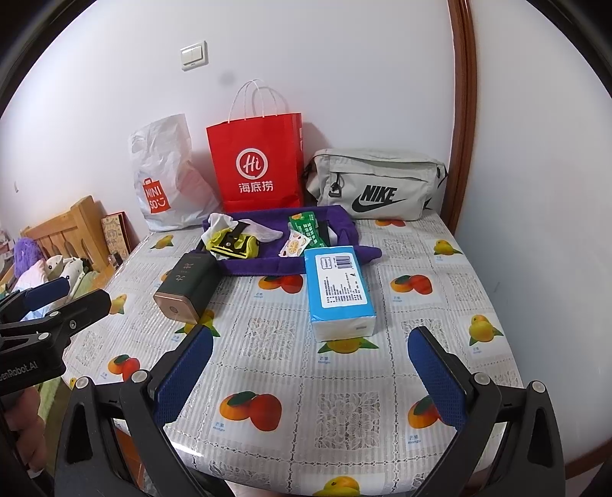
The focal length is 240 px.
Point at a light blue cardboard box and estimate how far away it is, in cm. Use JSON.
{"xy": [340, 306], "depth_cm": 31.6}
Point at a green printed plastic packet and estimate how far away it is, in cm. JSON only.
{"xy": [305, 221], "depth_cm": 50.1}
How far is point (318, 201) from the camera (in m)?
0.649
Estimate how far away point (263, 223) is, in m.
0.602
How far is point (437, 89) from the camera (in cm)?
49.3
